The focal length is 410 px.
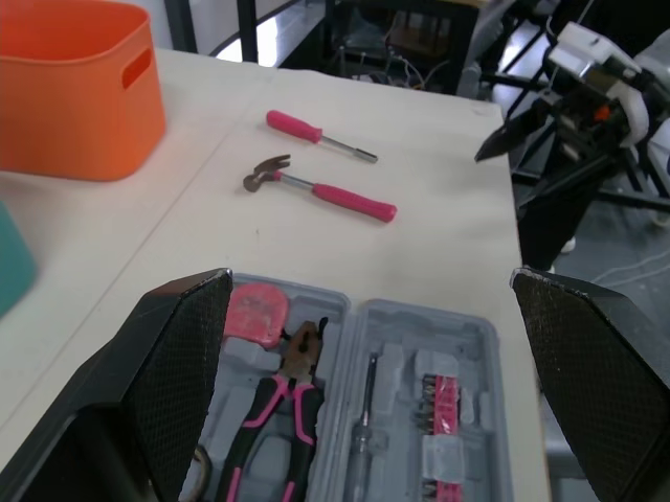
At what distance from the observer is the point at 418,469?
28.0 centimetres

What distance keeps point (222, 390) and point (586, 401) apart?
0.283m

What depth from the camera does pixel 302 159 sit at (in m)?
0.540

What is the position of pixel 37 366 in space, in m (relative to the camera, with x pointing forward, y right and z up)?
(0.324, -0.237, -0.092)

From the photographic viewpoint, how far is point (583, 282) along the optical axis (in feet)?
0.265

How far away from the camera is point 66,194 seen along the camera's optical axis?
468 mm

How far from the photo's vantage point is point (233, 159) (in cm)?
53.2

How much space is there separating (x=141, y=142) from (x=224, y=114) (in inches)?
6.10

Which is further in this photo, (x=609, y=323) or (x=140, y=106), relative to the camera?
(x=140, y=106)

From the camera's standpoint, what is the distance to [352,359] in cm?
32.5

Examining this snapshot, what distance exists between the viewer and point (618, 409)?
64mm

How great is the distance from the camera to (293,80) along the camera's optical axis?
0.704 m

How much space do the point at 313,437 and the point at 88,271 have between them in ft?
0.887

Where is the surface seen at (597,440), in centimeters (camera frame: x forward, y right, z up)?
(7.0, 4.4, -3.2)

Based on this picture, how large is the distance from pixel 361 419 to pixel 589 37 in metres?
0.339

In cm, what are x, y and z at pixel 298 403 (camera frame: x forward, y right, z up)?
(29.7, -2.7, -11.0)

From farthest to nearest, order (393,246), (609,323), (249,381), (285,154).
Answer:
(285,154) > (393,246) > (249,381) > (609,323)

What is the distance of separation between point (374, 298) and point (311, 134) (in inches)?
10.84

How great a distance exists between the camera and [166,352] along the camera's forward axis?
0.213 feet

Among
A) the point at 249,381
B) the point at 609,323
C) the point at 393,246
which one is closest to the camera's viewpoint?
the point at 609,323

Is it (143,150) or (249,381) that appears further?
(143,150)

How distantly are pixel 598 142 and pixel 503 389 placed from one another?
0.748 feet

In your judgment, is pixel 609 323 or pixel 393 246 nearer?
pixel 609 323
